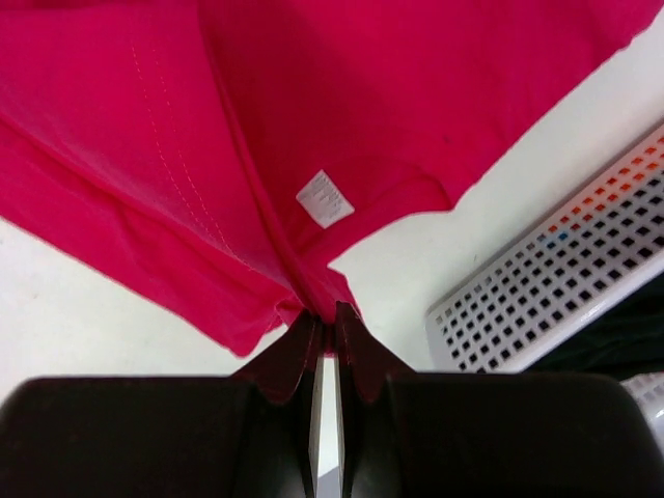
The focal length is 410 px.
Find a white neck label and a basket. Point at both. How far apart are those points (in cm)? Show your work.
White neck label: pixel (326, 198), depth ~ 26.5 cm
Basket: pixel (550, 280), depth ~ 28.2 cm
Difference across the image ~ 16.5 cm
Depth difference = 28.2 - 26.5 = 1.7 cm
Straight-line distance = sqrt(difference across the image**2 + depth difference**2) = sqrt(16.5**2 + 1.7**2) = 16.6 cm
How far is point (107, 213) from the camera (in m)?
0.234
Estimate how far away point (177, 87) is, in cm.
20.0
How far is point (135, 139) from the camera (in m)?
0.204
